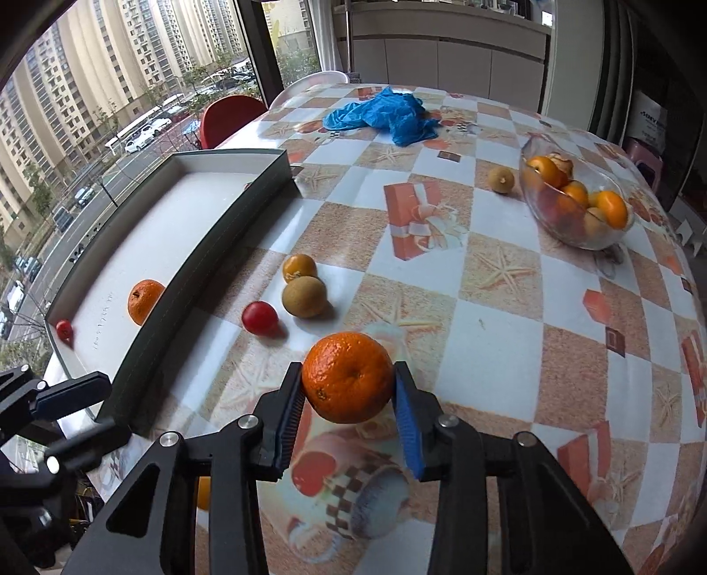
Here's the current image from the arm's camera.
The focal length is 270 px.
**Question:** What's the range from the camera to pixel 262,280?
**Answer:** 19.1 centimetres

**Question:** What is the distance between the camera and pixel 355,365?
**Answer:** 9.9 centimetres

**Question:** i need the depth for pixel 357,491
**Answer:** 11.3 centimetres

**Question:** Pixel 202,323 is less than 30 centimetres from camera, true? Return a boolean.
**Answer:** True

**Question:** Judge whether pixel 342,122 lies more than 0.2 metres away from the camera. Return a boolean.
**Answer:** True

